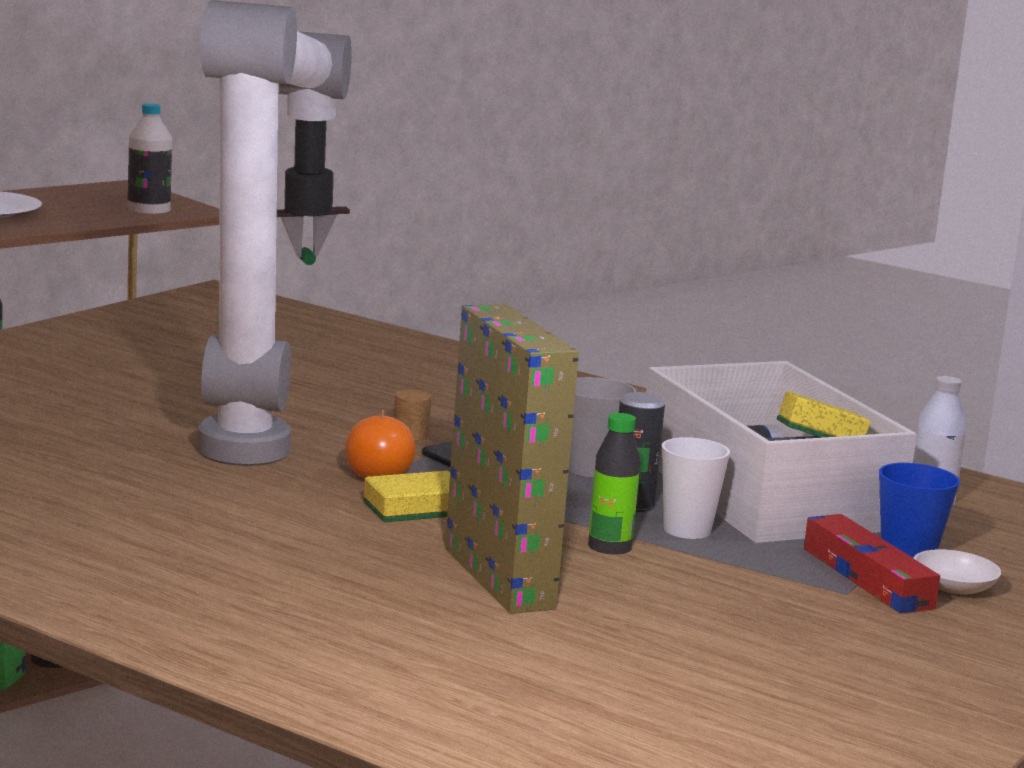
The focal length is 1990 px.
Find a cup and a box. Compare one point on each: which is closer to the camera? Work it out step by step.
Cup: at (915, 505), depth ≈ 223.0 cm
Box: at (511, 455), depth ≈ 200.0 cm
Comparison: 200.0 < 223.0
Closer: box
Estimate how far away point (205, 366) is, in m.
2.38
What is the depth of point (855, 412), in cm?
241.9
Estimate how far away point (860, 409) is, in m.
2.41
